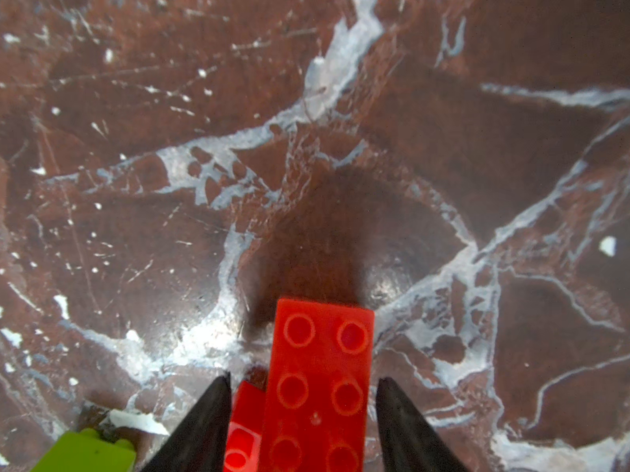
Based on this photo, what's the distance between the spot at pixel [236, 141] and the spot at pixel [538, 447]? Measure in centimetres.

17.8

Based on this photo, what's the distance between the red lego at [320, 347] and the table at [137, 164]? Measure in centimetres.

8.4

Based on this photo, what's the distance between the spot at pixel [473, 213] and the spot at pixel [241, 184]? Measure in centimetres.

8.3

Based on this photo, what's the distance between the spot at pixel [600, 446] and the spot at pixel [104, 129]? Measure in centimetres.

23.6

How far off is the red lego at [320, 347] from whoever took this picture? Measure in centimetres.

7.9

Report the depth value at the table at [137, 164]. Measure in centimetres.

8.9

